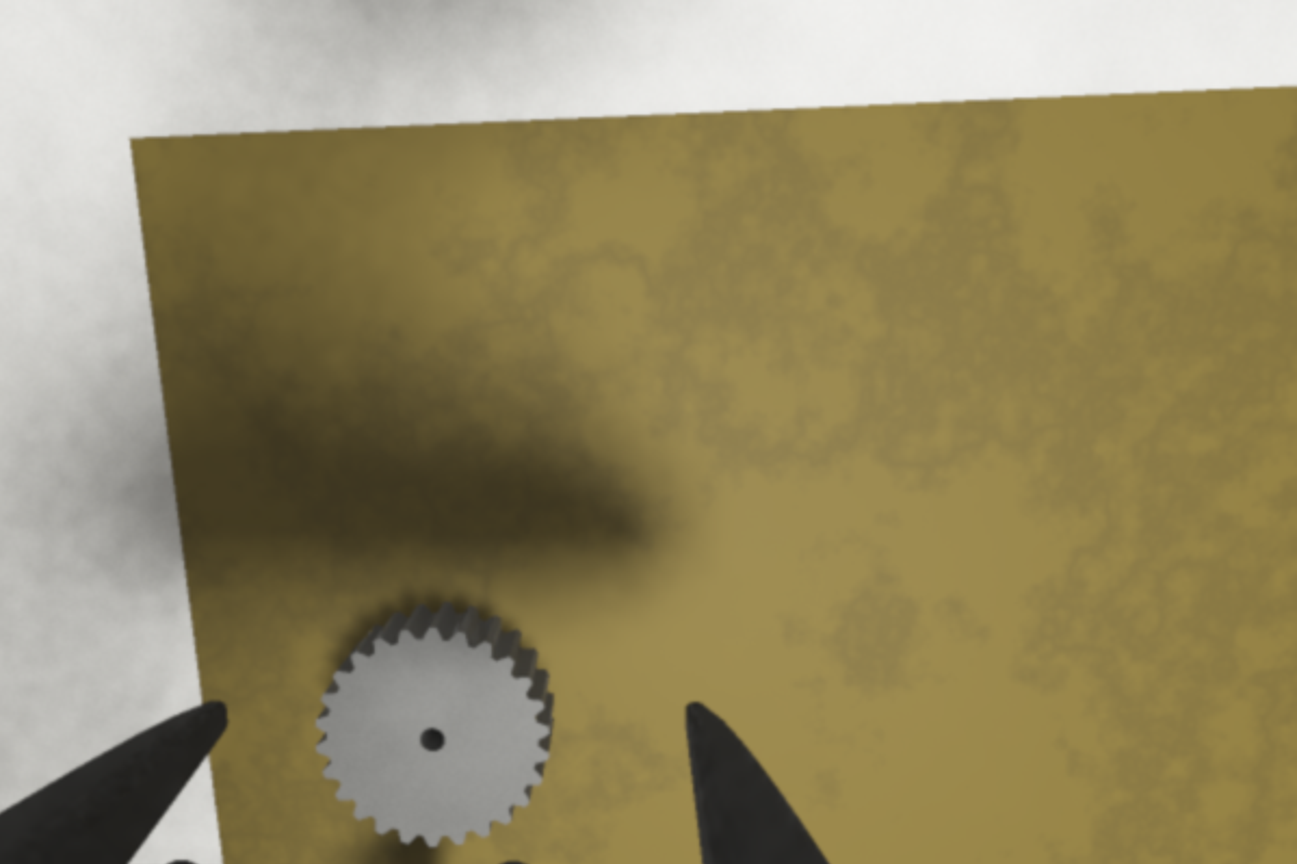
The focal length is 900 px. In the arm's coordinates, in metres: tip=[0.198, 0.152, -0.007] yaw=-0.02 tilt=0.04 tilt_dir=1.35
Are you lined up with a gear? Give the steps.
Gear: pixel (453, 696)
Going straight down, the gripper lands at: (502, 596)
Offset right in the image ≈ -0.009 m
Offset up in the image ≈ -0.017 m
Image right, in the arm's axes = (cos(yaw), sin(yaw)) = (cos(-0.02), sin(-0.02)) = (1.000, -0.020)
Image up, in the arm's axes = (-sin(yaw), cos(yaw)) = (0.020, 1.000)
Move = offset right * image right + offset up * image up = -0.009 * (1.000, -0.020) + (-0.017) * (0.020, 1.000) = (-0.009, -0.017) m
Goal = tip + move = (0.198, 0.152) + (-0.009, -0.017) = (0.189, 0.135) m
Distance to move = sqrt((-0.009)^2 + (-0.017)^2) = 0.019 m
Lined up (within 0.02 m)? 0.019 < 0.02, so yes
